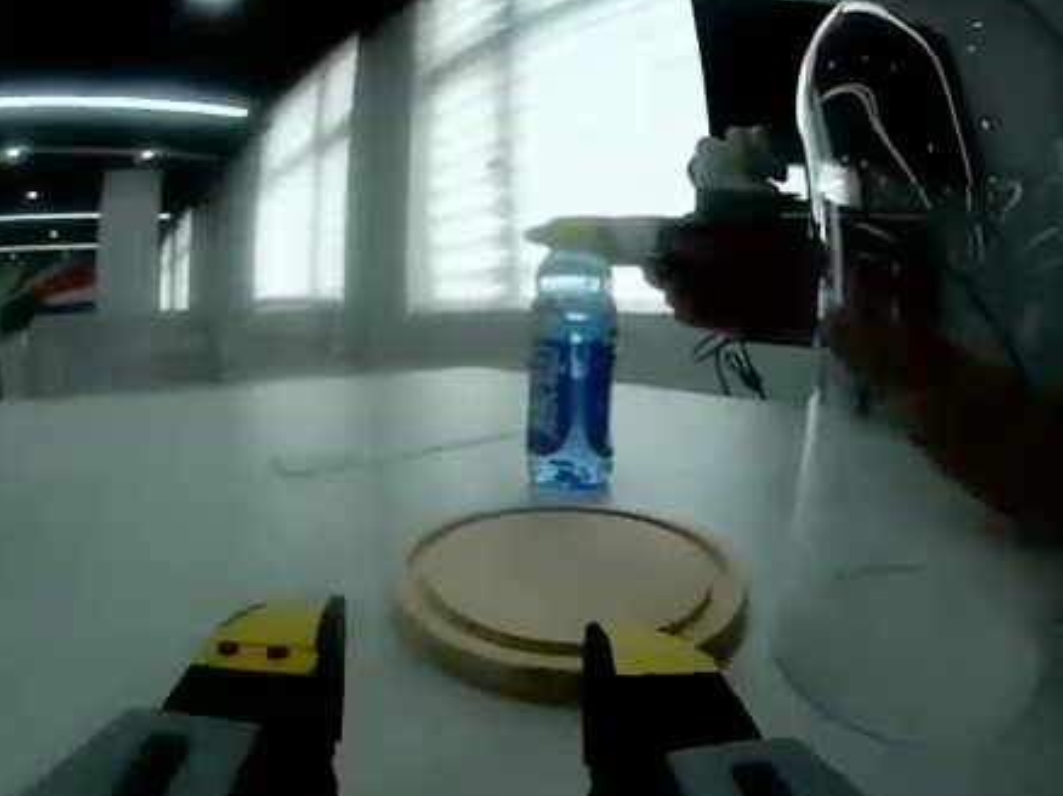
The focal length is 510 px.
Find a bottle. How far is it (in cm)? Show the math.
Position in the image: (576, 309)
Edges: (533, 354), (613, 358)
Size in pixels = √((613 - 533)² + (358 - 354)²) = 80 px
Real size ≈ 6.3 cm
Distance from the camera = focal length × real size / size in pixels = 510 × 6.3 / 80 = 40.2 cm
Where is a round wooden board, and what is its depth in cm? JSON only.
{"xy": [501, 593], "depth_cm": 21.6}
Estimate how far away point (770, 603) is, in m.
0.214
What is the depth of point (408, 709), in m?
0.158
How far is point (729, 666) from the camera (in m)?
0.170
